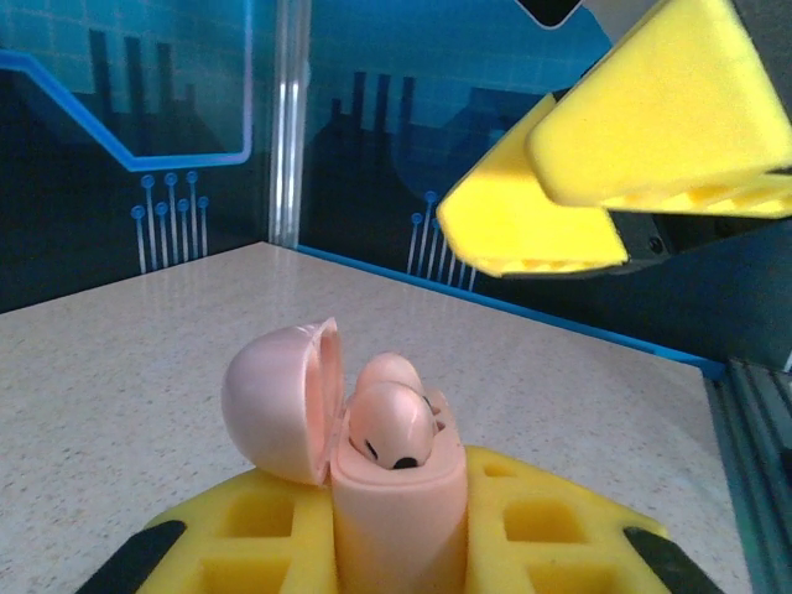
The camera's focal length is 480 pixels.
I'm about to grab the seated earbud at (391, 420). How wide is it? Give it in centimeters. Use a full sentence. Answer: The width across the seated earbud at (391, 420) works out to 1.3 centimeters.
How far is the pale-pink charging case from me, looking through this camera? Give it in centimeters. Use a full sentence. Answer: Judging by eye, the pale-pink charging case is 6.3 centimeters from the camera.
